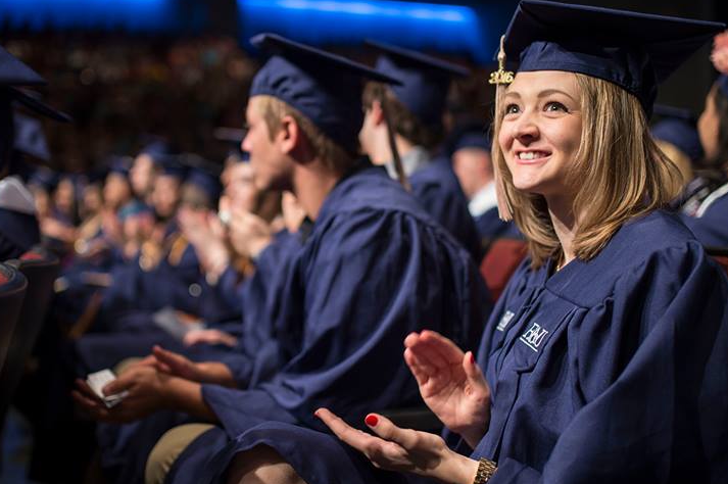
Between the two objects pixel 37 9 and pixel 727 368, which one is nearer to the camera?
pixel 727 368

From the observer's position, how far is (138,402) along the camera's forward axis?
8.58 ft

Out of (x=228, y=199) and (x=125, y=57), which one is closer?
(x=228, y=199)

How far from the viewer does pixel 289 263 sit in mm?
2728

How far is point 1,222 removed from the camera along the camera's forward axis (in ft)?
10.6

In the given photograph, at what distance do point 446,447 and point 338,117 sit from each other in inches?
54.4

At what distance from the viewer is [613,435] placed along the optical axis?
1.50 metres

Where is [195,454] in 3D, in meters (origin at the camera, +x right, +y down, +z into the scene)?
(-0.47, 0.59, 2.47)

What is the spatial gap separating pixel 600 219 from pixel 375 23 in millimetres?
10151

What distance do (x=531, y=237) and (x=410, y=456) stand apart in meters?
0.62

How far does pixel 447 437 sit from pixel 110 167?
25.2 ft

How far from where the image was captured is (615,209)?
5.90 feet

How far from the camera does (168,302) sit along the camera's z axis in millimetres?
5687

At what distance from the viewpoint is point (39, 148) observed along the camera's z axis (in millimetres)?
4082

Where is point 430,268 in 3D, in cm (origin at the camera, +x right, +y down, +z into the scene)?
(18, 7, 249)

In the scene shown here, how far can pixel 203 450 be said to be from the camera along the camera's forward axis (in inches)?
97.5

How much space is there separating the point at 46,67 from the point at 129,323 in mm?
5632

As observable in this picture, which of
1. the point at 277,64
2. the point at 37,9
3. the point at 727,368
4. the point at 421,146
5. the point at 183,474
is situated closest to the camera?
the point at 727,368

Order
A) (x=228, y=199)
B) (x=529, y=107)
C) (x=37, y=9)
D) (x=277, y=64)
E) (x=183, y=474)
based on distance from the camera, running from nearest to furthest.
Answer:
1. (x=529, y=107)
2. (x=183, y=474)
3. (x=277, y=64)
4. (x=228, y=199)
5. (x=37, y=9)

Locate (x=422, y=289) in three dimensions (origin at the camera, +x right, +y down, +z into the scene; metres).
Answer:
(0.16, 0.13, 2.44)

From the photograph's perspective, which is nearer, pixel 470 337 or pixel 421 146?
pixel 470 337

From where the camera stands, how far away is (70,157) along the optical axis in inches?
395

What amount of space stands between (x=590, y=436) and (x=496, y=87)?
86cm
